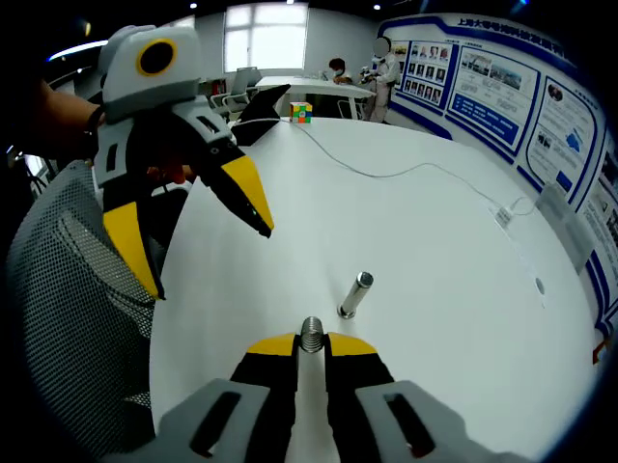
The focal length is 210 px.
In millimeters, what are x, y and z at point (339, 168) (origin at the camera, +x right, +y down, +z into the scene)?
(47, -123, 342)

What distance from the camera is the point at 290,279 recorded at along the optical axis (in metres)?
0.189

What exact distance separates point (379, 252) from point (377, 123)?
0.595 meters

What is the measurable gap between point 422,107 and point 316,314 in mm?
3375

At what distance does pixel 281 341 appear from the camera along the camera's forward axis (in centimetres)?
8.7

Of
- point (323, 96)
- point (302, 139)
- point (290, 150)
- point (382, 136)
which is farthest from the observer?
point (323, 96)

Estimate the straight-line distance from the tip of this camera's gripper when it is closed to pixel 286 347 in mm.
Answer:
48

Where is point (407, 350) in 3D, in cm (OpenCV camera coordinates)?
(8.5, 10.0, 14.7)

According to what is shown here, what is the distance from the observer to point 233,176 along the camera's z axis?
3.92 inches

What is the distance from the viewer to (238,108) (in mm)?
1979

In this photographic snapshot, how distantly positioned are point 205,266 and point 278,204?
0.124 metres

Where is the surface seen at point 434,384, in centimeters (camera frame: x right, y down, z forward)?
(10.8, 13.1, 12.2)

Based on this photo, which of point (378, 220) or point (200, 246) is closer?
point (200, 246)

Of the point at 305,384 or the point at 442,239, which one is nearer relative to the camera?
the point at 305,384

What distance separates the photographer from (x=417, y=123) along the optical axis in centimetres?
251.6

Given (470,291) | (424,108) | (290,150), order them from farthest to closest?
1. (424,108)
2. (290,150)
3. (470,291)

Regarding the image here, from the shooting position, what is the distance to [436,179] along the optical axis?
0.369 meters

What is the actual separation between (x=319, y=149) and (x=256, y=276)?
30.6cm

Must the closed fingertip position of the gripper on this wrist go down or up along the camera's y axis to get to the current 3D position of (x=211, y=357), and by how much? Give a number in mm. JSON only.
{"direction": "down", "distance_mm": 36}

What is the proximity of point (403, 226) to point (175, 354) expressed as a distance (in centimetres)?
29.6

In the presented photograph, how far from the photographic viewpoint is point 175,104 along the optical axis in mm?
95

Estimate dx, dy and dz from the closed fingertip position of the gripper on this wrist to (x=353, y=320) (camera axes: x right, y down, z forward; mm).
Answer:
(32, 11, 41)

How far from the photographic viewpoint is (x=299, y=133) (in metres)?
0.455

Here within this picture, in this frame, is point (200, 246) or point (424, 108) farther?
point (424, 108)

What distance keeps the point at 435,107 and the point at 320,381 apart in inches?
126.30

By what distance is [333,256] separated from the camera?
213 mm

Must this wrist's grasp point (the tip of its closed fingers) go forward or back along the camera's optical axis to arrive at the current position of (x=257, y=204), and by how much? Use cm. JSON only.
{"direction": "back", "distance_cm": 2.3}
